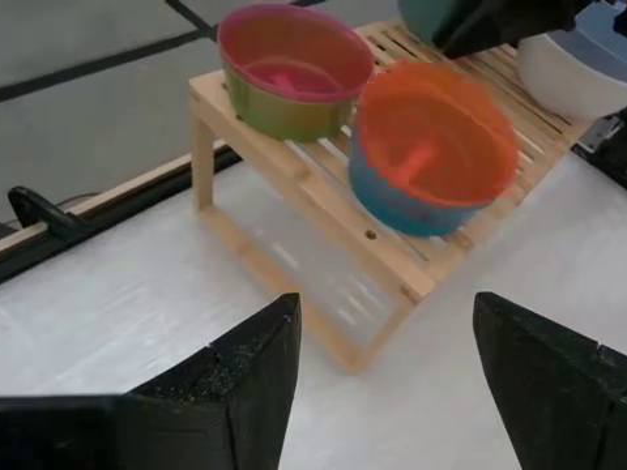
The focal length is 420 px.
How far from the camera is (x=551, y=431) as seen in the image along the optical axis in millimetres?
69

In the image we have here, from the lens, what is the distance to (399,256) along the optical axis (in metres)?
0.294

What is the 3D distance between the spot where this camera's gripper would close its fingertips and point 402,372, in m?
0.351

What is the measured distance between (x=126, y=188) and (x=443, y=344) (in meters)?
0.383

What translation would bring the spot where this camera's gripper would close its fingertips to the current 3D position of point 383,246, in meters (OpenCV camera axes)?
(0.030, -0.012, 0.188)

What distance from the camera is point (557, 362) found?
6.7cm

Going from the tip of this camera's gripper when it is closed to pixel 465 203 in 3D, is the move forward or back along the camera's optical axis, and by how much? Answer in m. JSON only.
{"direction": "forward", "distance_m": 0.157}

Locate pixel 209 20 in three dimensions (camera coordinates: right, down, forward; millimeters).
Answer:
(-563, -1179, 2375)

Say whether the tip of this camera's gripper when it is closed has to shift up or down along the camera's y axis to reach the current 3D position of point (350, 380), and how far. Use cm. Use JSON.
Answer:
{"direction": "down", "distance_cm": 12.4}

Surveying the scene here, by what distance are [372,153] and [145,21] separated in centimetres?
240.9

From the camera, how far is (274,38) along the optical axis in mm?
350

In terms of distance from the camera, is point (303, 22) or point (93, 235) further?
point (93, 235)

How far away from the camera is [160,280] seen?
1.416 ft

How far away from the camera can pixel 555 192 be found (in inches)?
26.15

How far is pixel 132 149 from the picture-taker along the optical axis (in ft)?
5.665

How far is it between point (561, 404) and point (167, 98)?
2098 mm

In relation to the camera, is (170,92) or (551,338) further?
(170,92)

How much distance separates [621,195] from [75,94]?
1977 millimetres

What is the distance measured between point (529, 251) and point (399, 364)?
0.279m

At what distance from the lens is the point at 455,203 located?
26.5 centimetres

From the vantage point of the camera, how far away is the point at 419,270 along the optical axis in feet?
0.951

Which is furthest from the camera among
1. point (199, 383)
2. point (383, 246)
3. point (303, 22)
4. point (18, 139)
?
point (18, 139)

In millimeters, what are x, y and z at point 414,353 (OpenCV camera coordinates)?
(109, 127, 444)

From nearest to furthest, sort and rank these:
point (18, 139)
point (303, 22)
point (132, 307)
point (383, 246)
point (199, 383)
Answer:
1. point (199, 383)
2. point (383, 246)
3. point (303, 22)
4. point (132, 307)
5. point (18, 139)

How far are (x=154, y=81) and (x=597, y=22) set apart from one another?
1.926 metres

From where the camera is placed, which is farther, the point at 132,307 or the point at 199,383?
the point at 132,307

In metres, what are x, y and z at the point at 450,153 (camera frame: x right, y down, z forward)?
(0.094, -0.056, 0.285)
